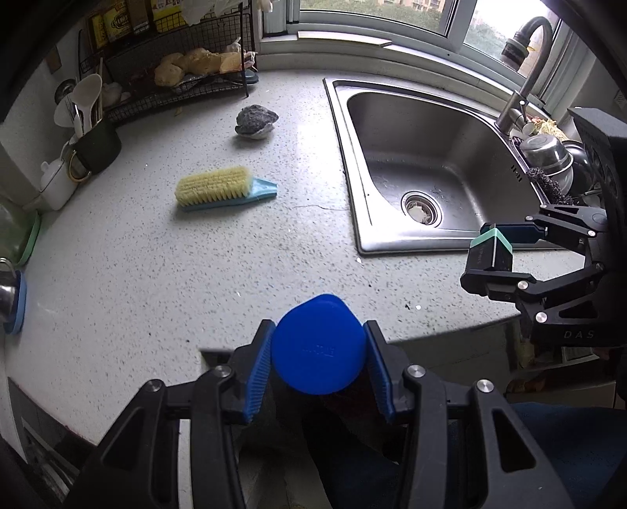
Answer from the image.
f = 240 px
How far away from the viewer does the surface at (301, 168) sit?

27.9 cm

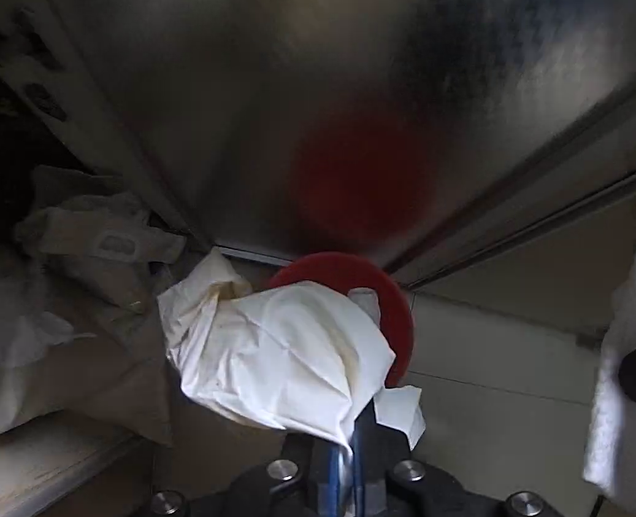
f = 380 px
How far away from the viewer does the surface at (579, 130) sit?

17.1 cm

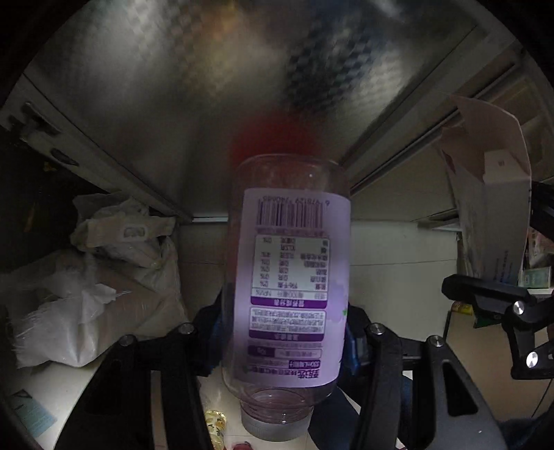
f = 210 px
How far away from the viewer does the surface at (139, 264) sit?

42.2 cm

